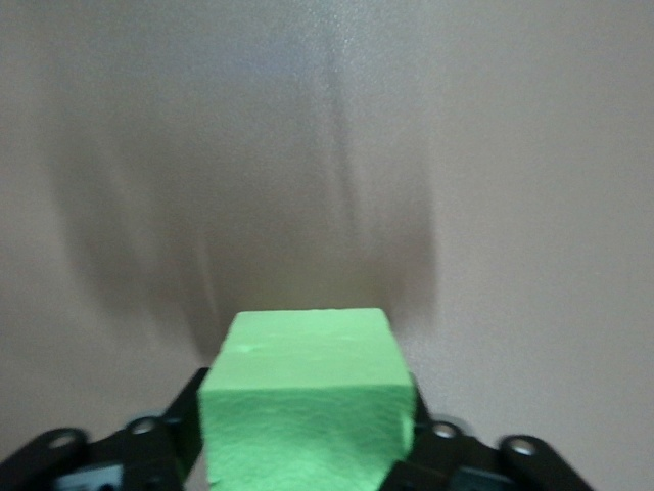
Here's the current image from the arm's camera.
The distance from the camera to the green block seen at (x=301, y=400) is 10.5 cm.
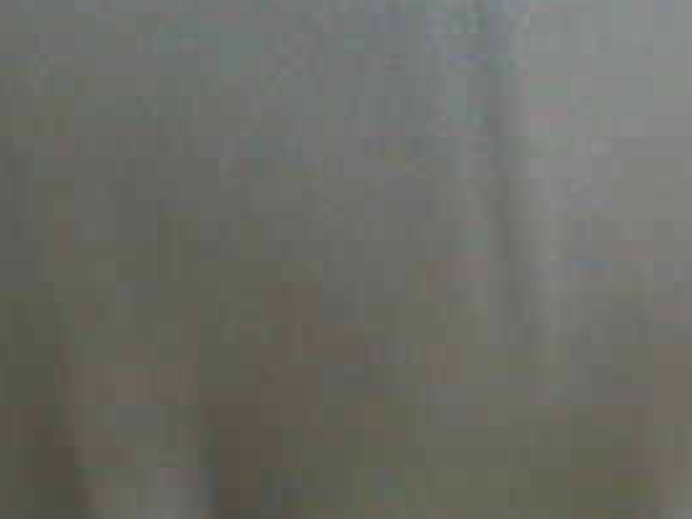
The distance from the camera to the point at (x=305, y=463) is 16.2 cm.
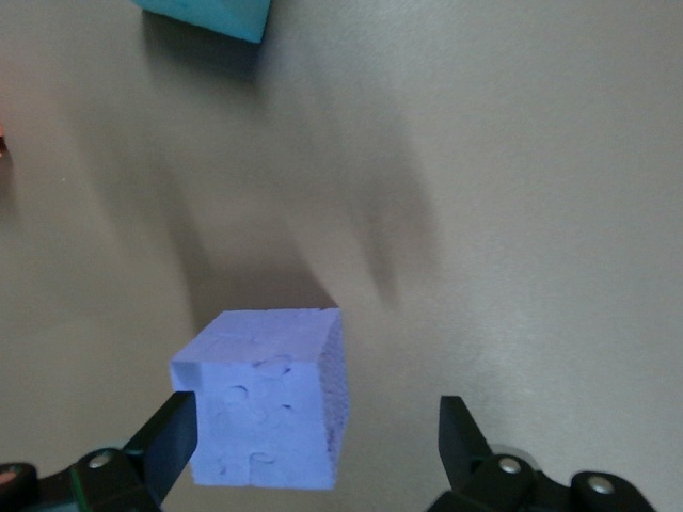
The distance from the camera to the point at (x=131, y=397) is 24.0 cm.
